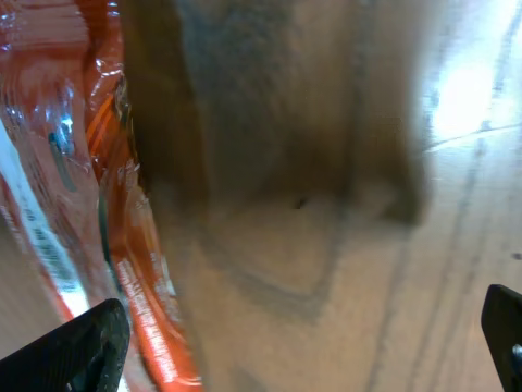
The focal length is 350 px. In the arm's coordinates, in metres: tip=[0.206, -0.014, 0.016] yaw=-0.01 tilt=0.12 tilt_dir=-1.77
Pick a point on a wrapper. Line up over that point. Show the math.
Wrapper: pixel (94, 219)
Where the gripper would land: (299, 250)
Gap right in the image ≈ -0.058 m
Gap up in the image ≈ 0.021 m
Image right, in the arm's axes = (cos(yaw), sin(yaw)) = (cos(-0.01), sin(-0.01)) = (1.000, -0.010)
Image up, in the arm's axes = (-sin(yaw), cos(yaw)) = (0.010, 1.000)
Move = gap right × image right + gap up × image up = -0.058 × (1.000, -0.010) + 0.021 × (0.010, 1.000) = (-0.058, 0.022) m
Target = tip + move = (0.206, -0.014) + (-0.058, 0.022) = (0.148, 0.008) m
Distance to move = √((-0.058)² + 0.022²) = 0.062 m
Lined up to begin with (within 0.02 m)? 0.062 ≥ 0.02, so no
